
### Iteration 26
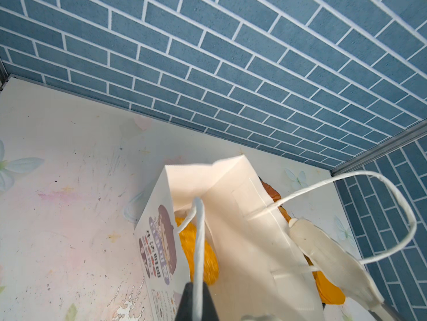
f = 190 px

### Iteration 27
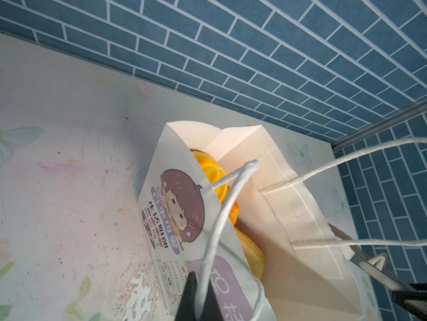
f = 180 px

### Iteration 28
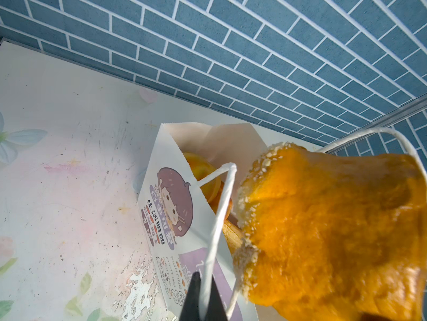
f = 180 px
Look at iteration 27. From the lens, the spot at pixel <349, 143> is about 84 centimeters away.
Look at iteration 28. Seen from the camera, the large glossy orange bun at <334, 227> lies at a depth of 9 centimeters.
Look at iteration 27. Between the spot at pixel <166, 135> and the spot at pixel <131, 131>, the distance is 31 centimeters.
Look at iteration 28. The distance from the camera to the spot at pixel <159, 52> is 47 centimeters.
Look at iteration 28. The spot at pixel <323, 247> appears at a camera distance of 9 centimeters.
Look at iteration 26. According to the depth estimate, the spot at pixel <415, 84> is 60 centimeters from the camera.
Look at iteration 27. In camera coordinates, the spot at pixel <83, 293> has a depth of 27 centimeters.
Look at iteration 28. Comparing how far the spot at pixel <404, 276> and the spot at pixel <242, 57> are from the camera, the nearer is the spot at pixel <404, 276>.
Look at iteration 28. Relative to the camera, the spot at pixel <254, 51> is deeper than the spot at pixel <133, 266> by 16 centimeters.
